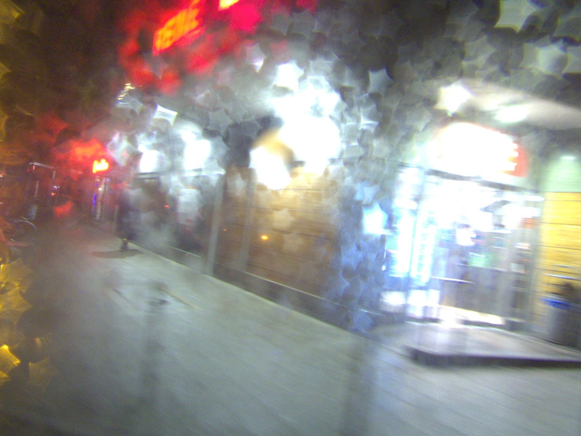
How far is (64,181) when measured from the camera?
86.1ft

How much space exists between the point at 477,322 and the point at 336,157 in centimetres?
352

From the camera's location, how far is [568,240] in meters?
5.83

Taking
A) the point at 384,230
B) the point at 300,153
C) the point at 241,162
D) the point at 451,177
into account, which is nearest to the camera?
the point at 384,230

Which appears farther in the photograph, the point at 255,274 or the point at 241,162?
the point at 241,162

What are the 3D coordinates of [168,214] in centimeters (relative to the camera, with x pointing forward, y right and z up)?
(1062, -363, 8)

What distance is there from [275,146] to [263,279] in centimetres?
244

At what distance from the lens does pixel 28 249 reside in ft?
29.7

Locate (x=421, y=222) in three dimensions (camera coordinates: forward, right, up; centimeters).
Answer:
(544, 198, -7)

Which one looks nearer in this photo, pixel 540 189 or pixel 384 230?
pixel 384 230

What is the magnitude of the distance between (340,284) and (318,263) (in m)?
0.57

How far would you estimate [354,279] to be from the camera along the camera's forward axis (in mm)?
5128

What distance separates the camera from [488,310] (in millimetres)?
6083

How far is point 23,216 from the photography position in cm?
975

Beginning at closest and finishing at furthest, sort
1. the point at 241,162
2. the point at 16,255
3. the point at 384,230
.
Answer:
the point at 384,230 < the point at 241,162 < the point at 16,255

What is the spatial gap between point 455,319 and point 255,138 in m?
5.01

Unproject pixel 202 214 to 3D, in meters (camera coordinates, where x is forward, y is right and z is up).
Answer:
(8.96, -2.21, 0.09)

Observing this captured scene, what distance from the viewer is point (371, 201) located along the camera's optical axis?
5193mm

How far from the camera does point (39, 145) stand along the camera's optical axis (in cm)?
1172

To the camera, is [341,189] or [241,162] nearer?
[341,189]

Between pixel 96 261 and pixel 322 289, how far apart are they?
5.64 meters

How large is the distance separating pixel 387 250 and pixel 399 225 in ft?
1.31

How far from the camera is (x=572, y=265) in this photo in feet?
18.9
